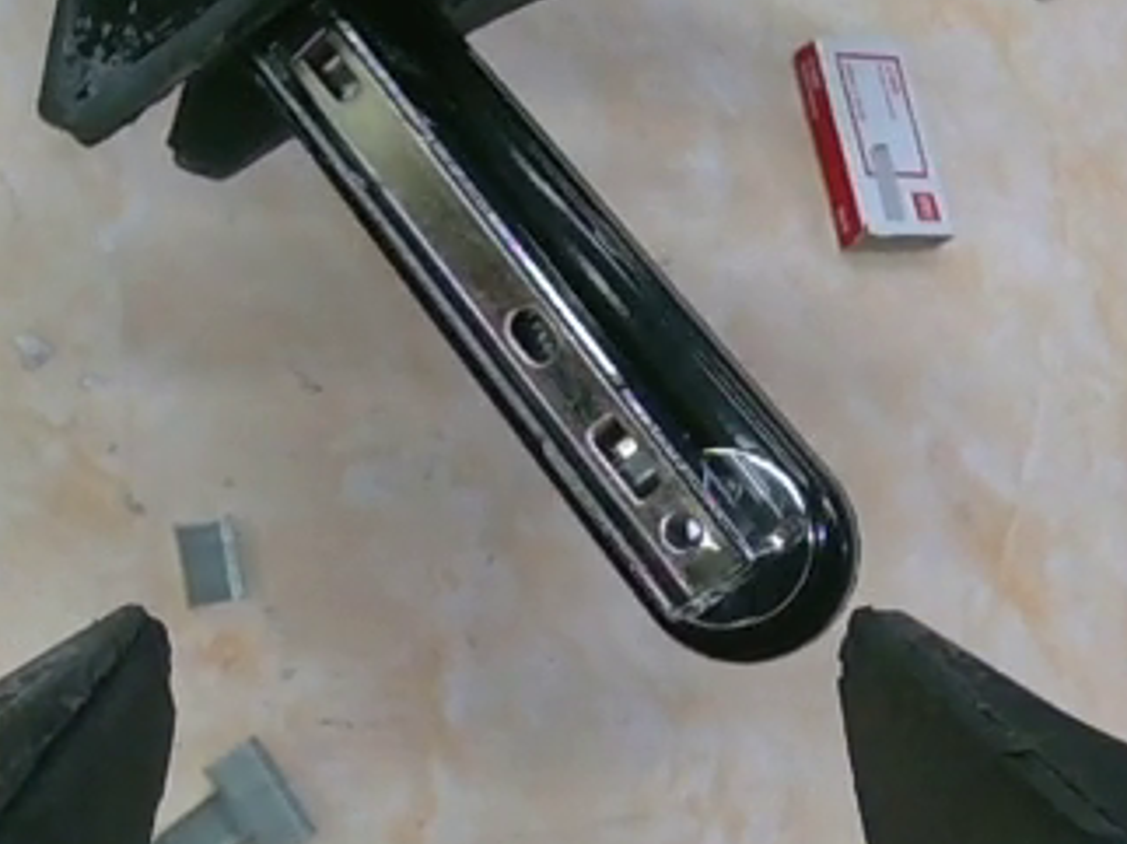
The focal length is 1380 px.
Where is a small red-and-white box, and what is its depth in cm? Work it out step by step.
Pixel: (855, 89)
Edges: (846, 40), (898, 243)
Size in pixels = √((898 - 846)² + (243 - 40)²) = 210 px
Actual size ≈ 6.9 cm
Distance from the camera = focal length × actual size / size in pixels = 1380 × 6.9 / 210 = 45.3 cm
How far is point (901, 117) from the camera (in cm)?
44.1
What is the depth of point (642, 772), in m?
0.36
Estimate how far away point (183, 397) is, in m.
0.33
